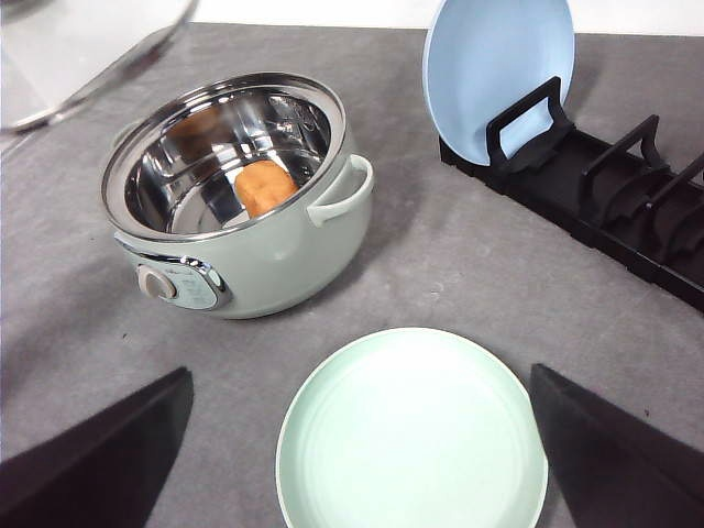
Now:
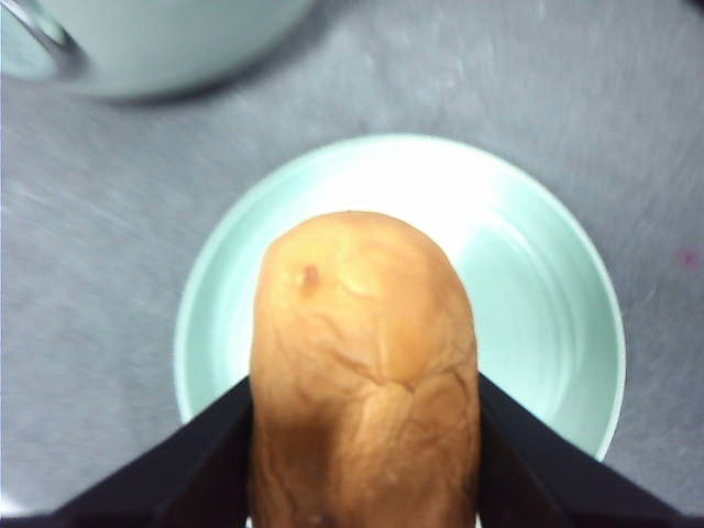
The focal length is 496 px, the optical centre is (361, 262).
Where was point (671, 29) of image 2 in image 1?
[568, 257]
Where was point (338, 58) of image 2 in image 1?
[369, 287]
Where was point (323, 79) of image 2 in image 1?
[361, 300]
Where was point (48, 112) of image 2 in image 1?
[200, 329]
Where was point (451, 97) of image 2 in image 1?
[437, 305]
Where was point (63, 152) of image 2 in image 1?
[207, 351]
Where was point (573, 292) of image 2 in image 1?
[517, 416]
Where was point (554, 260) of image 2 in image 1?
[504, 396]
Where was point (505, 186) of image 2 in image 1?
[469, 353]
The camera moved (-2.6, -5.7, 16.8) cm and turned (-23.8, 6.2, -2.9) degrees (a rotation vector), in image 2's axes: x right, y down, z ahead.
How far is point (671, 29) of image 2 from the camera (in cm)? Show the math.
Same point in image 1: (568, 257)
Lens distortion: small
With the camera's turn undone = (568, 257) rotated by (23.8, -6.2, 2.9) degrees = (528, 52)
Parallax in x = 528 - 671 = -143 px
Pixels from centre = 528 - 361 = 167 px
Depth = (focal length * move right - pixels from centre * move ahead) / parallax = (496 * (-2.6) - 167 * 16.8) / (-143) = (-1289.6 - 2805.6) / (-143) = -4095.2 / (-143) = 28.6 cm
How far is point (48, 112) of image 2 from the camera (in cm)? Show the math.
Same point in image 1: (200, 329)
Lens distortion: small
With the camera's turn undone = (200, 329) rotated by (23.8, -6.2, 2.9) degrees = (133, 106)
Parallax in x = 133 - 48 = 85 px
Pixels from centre = 133 - 361 = -228 px
Depth = (focal length * move right - pixels from centre * move ahead) / parallax = (496 * (-2.6) - (-228) * 16.8) / 85 = (-1289.6 - (-3830.4)) / 85 = 2540.8 / 85 = 29.9 cm
